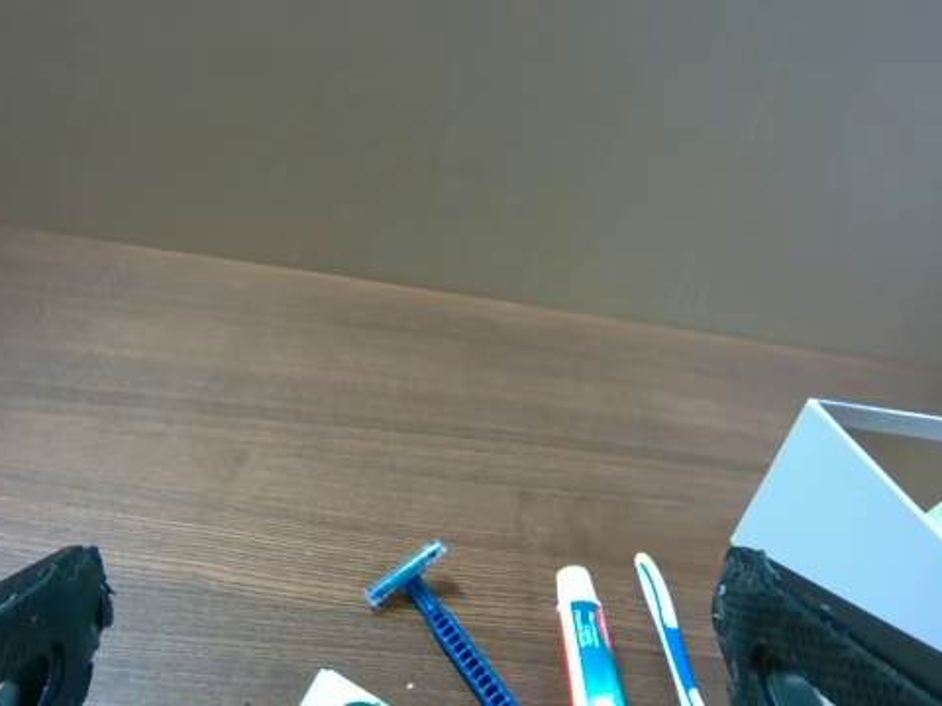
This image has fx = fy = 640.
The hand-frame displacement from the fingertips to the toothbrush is 12.0 centimetres right, 17.3 centimetres down and 15.6 centimetres forward.
